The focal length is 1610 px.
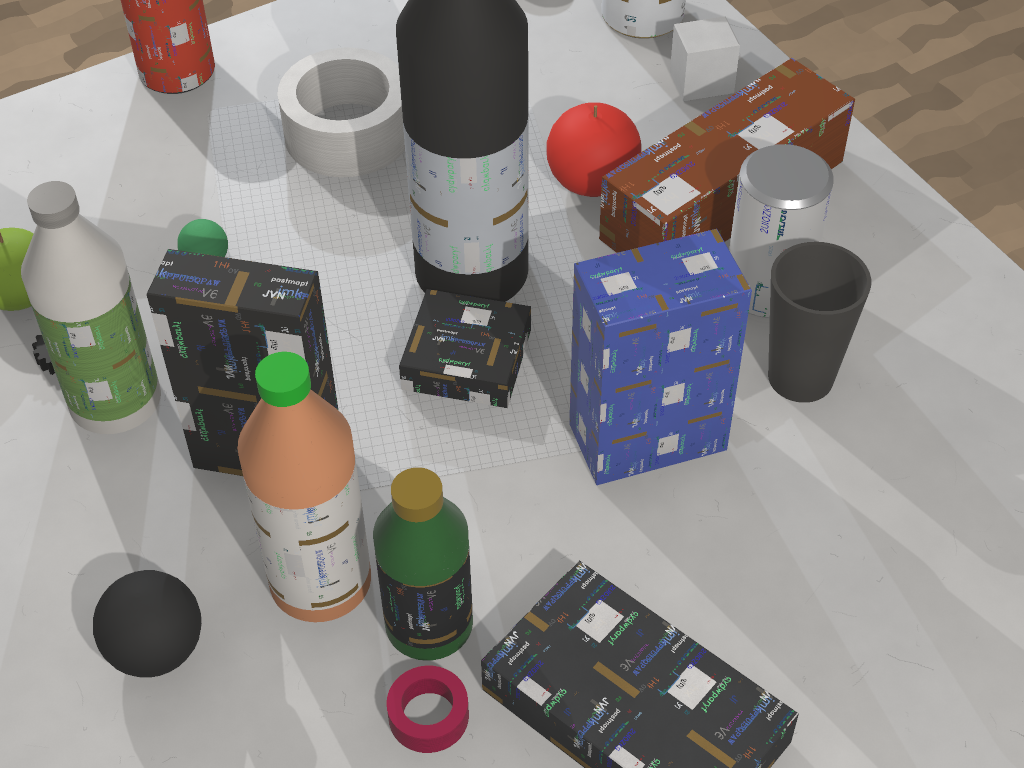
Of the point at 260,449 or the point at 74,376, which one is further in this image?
the point at 74,376

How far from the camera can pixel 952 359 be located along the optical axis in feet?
3.90

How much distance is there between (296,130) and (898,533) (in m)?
0.57

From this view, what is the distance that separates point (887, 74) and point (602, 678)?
182.6 cm

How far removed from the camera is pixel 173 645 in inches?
38.94

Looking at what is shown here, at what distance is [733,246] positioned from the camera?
118.7 cm

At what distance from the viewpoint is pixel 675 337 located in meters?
1.02

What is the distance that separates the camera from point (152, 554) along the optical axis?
3.562 feet

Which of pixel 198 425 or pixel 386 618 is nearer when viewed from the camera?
pixel 386 618

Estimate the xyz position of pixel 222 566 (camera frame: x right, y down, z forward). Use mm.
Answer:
(-194, 122, 1079)

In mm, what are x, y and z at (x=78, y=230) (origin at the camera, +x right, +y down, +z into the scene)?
(-277, -98, 1031)

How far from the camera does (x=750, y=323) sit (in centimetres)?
121.2

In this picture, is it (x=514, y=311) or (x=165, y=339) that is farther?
(x=514, y=311)

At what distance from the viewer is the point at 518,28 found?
3.466ft

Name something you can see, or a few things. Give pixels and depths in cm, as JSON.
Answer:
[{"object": "ball", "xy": [203, 238], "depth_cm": 122.4}]

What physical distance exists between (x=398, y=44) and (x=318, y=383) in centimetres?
23.0

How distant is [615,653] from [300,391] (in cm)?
25.8

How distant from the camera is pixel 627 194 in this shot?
120.4 cm
